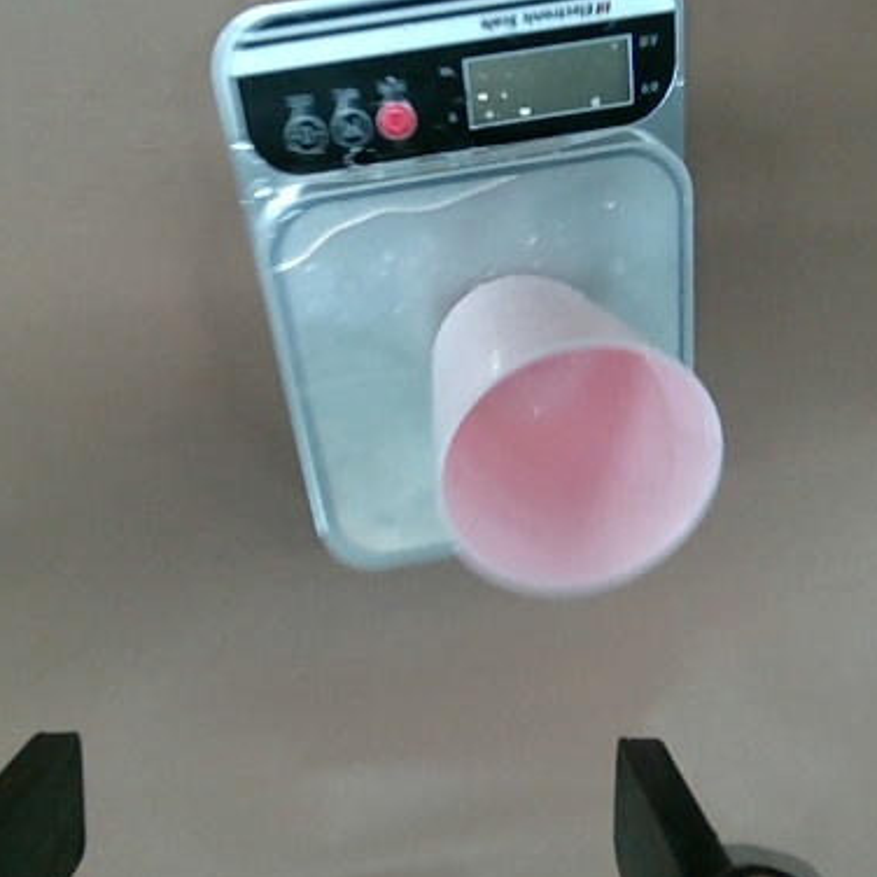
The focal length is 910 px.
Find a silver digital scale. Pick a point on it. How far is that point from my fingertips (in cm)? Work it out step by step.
Where the fingertips would meet: at (354, 758), depth ≈ 16.4 cm
Silver digital scale: at (358, 453), depth ≈ 32.9 cm
Ahead = object depth - fingertip depth = 32.9 - 16.4 = 16.5 cm
Right of the fingertips ≈ -0.9 cm
Down from the fingertips ≈ -4.9 cm
Straight-line distance = √(ahead² + right² + down²) = √(16.5² + (-0.9)² + (-4.9)²) = 17.2 cm
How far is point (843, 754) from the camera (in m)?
0.486
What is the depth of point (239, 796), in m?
0.445
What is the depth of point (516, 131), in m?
0.291
